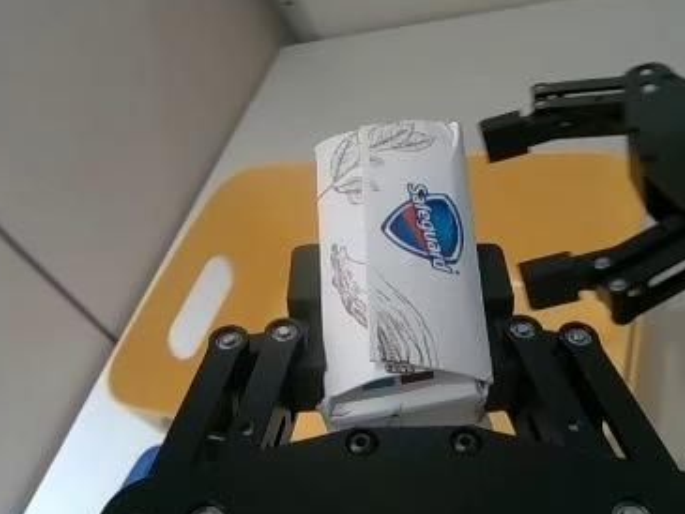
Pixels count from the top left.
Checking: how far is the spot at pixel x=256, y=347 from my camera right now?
15.7cm.
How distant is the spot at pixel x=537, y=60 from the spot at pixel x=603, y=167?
35.8cm.
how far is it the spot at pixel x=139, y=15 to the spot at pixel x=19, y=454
40.5cm.
